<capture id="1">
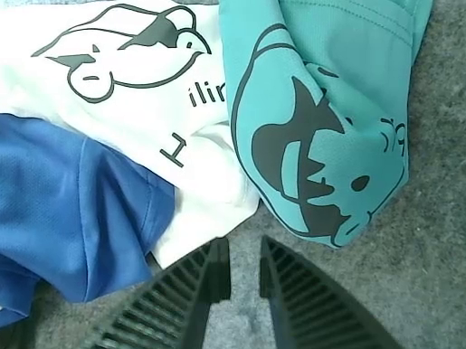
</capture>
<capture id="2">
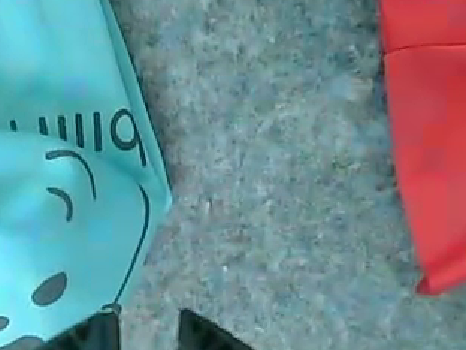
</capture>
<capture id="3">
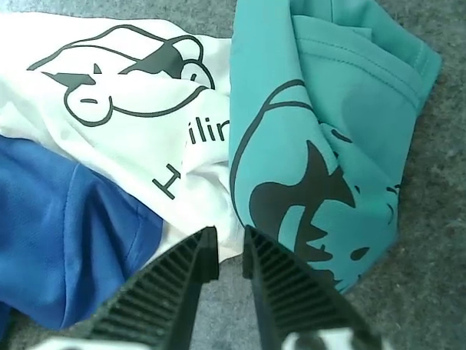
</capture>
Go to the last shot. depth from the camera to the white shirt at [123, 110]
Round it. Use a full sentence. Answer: The white shirt at [123, 110] lies at roughly 21cm from the camera.
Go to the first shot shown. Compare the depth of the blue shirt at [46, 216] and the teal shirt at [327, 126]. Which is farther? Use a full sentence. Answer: Comparing the teal shirt at [327, 126] and the blue shirt at [46, 216], the more distant object is the blue shirt.
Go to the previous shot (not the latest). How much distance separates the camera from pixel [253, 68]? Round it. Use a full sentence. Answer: Pixel [253, 68] sits 23cm from the camera.
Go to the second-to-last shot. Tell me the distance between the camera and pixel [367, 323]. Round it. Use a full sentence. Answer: The camera sees pixel [367, 323] at a depth of 25cm.
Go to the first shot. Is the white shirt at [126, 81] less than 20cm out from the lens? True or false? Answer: false
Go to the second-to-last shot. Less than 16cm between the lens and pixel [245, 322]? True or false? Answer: false
